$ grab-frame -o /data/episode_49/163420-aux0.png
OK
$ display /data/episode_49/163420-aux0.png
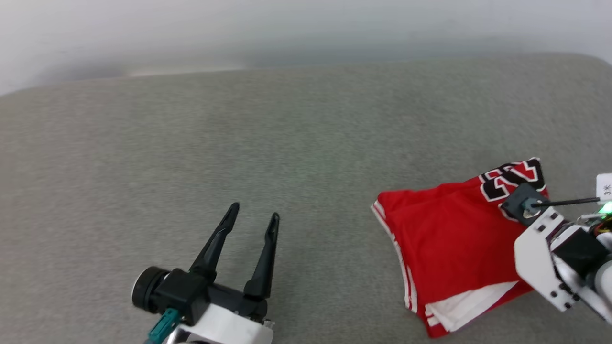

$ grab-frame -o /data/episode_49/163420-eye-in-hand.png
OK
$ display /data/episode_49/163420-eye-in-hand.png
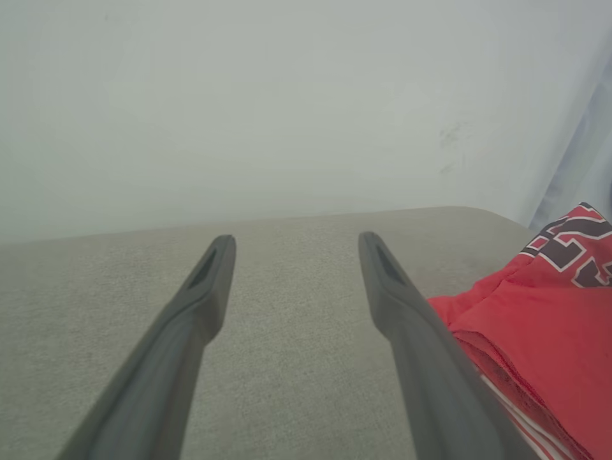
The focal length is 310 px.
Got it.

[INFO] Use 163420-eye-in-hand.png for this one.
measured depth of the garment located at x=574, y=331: 26.4 centimeters
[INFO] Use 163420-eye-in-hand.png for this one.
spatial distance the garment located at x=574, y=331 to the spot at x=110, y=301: 41.2 centimeters
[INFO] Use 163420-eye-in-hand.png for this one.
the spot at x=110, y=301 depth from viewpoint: 28.3 centimeters
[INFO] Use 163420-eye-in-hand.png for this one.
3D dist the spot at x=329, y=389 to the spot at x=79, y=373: 17.7 centimeters
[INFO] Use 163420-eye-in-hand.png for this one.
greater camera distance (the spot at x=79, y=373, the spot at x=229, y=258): the spot at x=79, y=373
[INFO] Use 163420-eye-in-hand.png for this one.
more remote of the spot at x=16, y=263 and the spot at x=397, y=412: the spot at x=16, y=263
